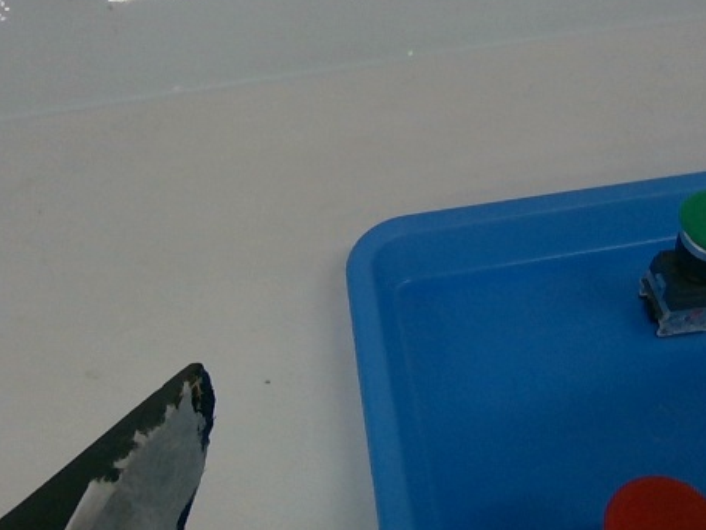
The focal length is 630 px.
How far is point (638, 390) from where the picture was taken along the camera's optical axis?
29.1 cm

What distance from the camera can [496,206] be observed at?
342mm

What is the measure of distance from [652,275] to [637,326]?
0.099 ft

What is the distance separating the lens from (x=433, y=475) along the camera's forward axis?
0.278 metres

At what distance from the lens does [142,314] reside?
0.362 metres

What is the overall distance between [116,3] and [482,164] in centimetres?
30.3

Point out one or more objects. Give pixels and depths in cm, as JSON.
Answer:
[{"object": "tray", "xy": [374, 320], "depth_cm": 30.1}]

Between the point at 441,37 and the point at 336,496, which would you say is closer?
the point at 336,496

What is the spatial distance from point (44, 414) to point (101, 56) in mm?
297

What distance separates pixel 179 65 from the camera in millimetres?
511

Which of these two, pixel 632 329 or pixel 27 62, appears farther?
pixel 27 62

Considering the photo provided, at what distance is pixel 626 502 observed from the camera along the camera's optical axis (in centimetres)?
18.9

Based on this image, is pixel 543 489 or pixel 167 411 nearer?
pixel 167 411

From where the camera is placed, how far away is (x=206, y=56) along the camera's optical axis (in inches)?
20.04

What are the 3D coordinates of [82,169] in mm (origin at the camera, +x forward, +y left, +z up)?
(458, 189, 68)

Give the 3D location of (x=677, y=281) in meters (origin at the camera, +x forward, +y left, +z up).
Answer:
(0.281, -0.153, -0.008)

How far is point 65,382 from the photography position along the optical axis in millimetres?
339

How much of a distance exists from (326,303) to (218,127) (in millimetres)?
196
